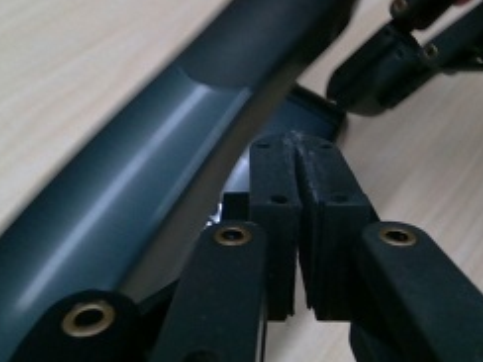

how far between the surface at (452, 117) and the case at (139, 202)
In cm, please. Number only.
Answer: 20.6
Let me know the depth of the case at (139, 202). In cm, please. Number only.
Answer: 11.0
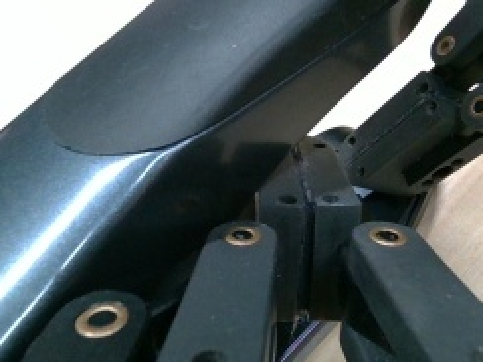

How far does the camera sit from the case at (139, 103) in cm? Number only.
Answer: 8.8
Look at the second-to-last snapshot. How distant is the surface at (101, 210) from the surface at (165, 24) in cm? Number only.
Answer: 20.7
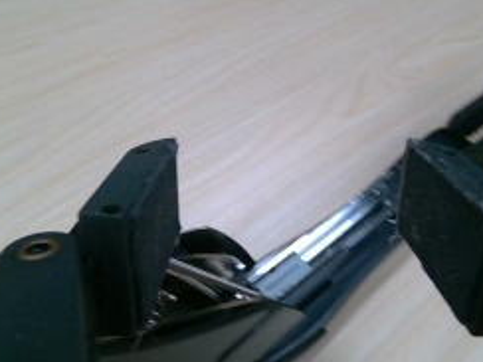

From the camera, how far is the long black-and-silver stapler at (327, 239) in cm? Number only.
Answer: 22.7
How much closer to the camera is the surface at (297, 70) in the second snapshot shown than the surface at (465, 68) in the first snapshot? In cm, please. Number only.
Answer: 7.5
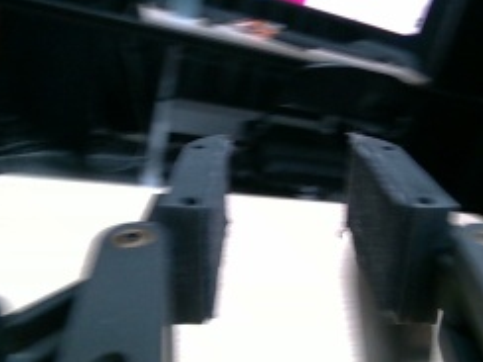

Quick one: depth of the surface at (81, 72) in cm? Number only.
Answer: 156.2
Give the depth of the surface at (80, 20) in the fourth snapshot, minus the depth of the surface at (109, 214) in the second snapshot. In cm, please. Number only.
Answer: 128.5
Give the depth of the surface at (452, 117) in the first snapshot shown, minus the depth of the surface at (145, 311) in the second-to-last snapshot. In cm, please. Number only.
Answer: 16.3
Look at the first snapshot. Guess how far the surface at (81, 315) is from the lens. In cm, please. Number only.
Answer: 6.1
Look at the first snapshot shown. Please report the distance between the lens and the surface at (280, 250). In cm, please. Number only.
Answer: 8.1
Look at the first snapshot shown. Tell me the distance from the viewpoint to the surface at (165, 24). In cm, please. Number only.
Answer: 28.1
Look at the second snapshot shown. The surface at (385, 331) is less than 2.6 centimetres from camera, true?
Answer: no
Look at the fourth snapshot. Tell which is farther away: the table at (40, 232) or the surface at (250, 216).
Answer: surface at (250, 216)
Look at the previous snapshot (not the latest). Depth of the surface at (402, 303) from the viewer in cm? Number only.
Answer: 24.3
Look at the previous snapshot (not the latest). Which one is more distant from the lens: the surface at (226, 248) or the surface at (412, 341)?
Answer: surface at (412, 341)
